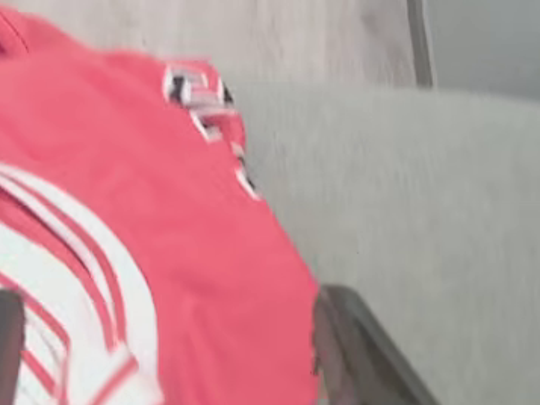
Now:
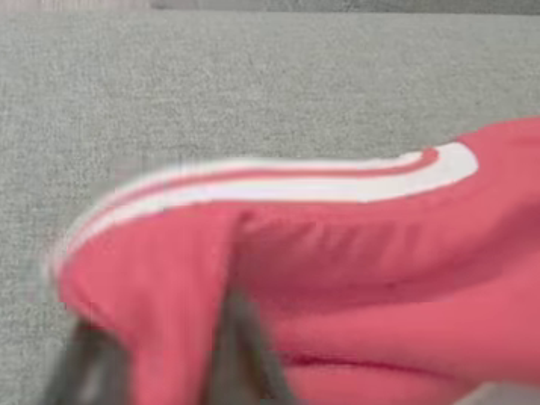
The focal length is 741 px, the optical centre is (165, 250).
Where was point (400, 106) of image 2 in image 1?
out of view
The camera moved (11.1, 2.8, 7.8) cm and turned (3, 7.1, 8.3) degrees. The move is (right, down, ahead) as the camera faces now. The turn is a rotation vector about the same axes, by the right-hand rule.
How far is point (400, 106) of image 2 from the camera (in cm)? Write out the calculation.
Match in image 1: out of view, so can't triangulate
Estimated depth ~ 24.4 cm
